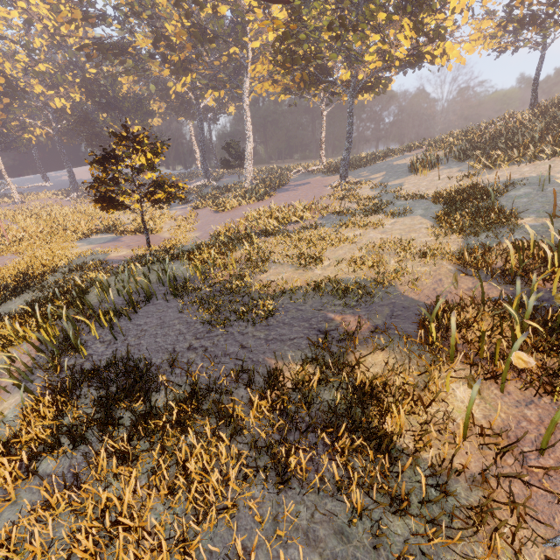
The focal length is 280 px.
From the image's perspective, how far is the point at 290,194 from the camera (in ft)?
91.4

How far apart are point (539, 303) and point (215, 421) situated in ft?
22.9

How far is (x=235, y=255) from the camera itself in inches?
552

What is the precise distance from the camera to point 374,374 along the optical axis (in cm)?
532

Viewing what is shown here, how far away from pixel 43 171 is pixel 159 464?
10514 cm

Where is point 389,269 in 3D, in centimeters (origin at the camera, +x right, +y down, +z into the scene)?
(355, -35, 904)

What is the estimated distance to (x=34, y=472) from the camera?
14.6 ft

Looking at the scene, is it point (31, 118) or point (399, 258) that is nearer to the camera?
point (399, 258)

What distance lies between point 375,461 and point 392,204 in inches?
585

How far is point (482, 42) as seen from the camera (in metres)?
24.4

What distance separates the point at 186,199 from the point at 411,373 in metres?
37.4

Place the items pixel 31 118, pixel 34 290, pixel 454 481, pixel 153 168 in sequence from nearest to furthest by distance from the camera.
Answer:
1. pixel 454 481
2. pixel 34 290
3. pixel 153 168
4. pixel 31 118

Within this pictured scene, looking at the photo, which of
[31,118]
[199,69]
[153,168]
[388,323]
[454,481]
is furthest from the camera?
[31,118]

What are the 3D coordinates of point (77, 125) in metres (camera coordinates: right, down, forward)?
(-32.60, -24.85, 45.06)

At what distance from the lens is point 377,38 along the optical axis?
60.5 feet

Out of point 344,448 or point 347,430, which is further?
point 347,430

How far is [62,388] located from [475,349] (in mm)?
9122

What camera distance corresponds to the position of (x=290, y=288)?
30.9 feet

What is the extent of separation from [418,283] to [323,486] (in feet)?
19.2

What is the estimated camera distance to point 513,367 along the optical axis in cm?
468

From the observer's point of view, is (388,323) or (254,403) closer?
(254,403)

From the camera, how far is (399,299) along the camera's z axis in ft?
24.1

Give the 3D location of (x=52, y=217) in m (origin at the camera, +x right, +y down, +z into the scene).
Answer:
(-24.66, -6.79, 30.41)
